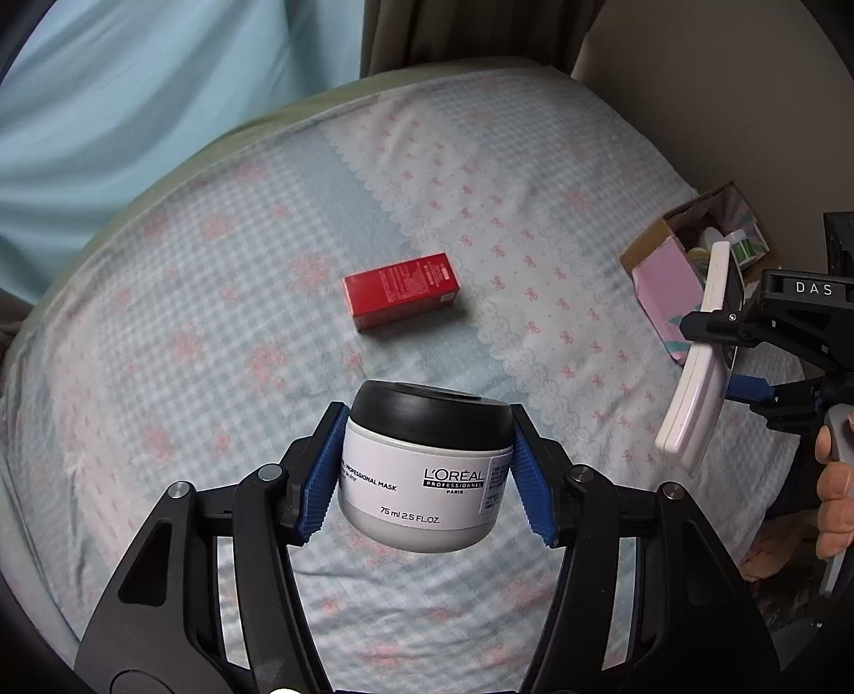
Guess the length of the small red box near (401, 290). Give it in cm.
roughly 10 cm
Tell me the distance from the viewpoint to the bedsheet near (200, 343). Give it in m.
roughly 0.30 m
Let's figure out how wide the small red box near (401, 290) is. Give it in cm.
roughly 5 cm
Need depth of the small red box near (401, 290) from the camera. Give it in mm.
roughly 299 mm
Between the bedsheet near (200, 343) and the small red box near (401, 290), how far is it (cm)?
roughly 23 cm
